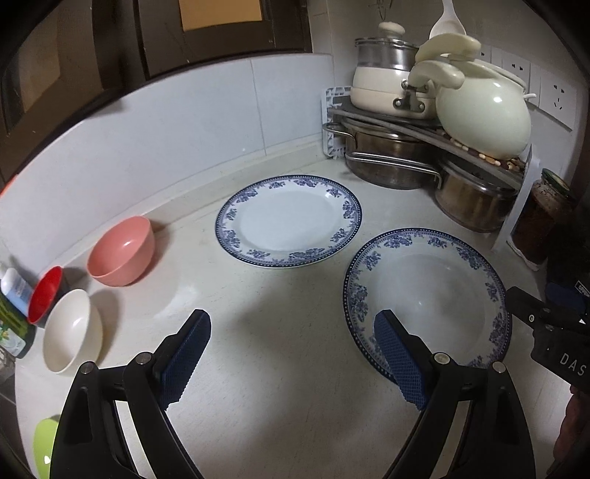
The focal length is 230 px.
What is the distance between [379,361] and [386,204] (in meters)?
0.244

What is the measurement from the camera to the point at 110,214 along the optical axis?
0.930 ft

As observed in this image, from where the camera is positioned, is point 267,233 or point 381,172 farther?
point 381,172

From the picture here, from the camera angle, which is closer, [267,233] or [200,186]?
[267,233]

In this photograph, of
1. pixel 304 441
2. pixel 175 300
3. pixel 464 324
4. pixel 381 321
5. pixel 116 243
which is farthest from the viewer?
pixel 116 243

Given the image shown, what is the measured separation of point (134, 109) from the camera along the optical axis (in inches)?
8.59

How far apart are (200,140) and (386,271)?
0.328m

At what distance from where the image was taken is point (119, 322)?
218 millimetres

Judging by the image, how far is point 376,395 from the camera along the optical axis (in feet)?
0.495

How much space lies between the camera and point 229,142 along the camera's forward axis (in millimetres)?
340

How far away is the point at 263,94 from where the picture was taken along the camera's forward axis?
0.315 m

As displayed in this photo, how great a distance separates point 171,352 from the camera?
2.79 inches

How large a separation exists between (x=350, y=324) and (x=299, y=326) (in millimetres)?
48

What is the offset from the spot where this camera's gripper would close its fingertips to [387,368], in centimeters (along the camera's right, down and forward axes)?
(7.8, 6.3, 2.7)

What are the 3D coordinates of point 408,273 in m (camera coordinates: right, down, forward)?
(0.132, 0.027, 0.232)

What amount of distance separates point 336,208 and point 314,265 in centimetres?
10.7

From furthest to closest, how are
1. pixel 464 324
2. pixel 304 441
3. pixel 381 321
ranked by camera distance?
pixel 464 324, pixel 304 441, pixel 381 321

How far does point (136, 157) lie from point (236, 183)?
0.595ft

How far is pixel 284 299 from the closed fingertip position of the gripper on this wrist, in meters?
0.101

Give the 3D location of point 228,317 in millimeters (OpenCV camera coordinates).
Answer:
(-66, 69, 220)

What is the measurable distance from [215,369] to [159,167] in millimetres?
301

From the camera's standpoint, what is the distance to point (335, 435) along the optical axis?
13.2cm

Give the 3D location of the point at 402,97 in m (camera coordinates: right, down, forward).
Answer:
(0.163, -0.225, 0.250)

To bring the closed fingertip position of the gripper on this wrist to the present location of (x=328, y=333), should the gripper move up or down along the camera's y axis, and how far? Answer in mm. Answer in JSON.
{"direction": "down", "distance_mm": 42}

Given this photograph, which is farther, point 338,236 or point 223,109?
point 223,109

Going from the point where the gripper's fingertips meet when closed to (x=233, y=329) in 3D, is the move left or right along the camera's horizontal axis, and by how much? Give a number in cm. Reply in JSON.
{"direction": "left", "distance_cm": 5.8}

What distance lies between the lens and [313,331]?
0.660 ft
